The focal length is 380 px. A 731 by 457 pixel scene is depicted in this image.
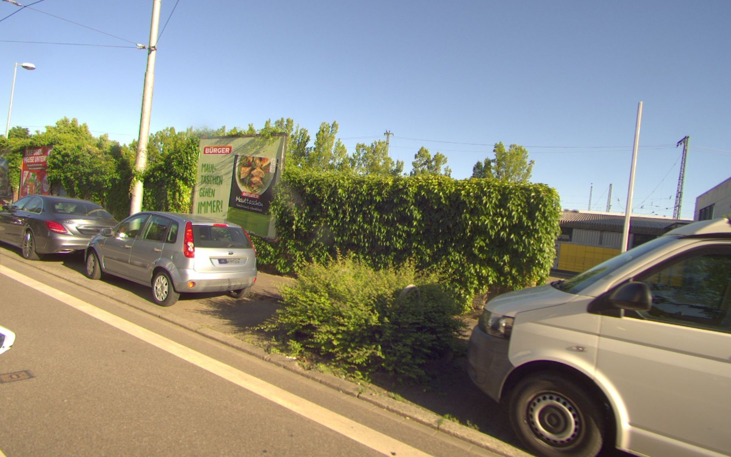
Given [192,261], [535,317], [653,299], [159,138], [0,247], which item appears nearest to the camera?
[653,299]

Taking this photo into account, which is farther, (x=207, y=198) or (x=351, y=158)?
(x=351, y=158)

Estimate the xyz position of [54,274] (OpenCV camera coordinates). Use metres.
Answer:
(-6.18, 0.68, 7.43)

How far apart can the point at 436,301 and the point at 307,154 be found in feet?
101

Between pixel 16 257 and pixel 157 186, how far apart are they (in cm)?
446

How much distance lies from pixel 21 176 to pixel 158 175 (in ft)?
41.5

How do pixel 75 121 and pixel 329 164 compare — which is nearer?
pixel 329 164

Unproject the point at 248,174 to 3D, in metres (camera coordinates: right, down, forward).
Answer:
(-3.30, -1.72, 10.43)

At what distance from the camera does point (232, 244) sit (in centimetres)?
652

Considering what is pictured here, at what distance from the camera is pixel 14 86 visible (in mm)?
22405

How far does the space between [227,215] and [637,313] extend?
33.4ft

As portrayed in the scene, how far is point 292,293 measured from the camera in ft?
25.3

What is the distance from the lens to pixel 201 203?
451 inches

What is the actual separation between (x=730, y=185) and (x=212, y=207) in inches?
1065

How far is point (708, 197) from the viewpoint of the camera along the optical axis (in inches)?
989

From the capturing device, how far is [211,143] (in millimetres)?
11261

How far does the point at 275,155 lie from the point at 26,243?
5982mm

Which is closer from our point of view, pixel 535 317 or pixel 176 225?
pixel 535 317

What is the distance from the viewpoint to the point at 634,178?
11451 millimetres

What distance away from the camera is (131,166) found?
1379 centimetres

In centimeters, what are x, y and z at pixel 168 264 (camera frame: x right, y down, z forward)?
(-313, 38, 592)

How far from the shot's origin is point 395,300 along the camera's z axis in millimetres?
4682

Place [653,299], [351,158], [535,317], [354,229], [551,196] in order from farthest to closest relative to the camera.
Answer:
[351,158], [354,229], [551,196], [535,317], [653,299]
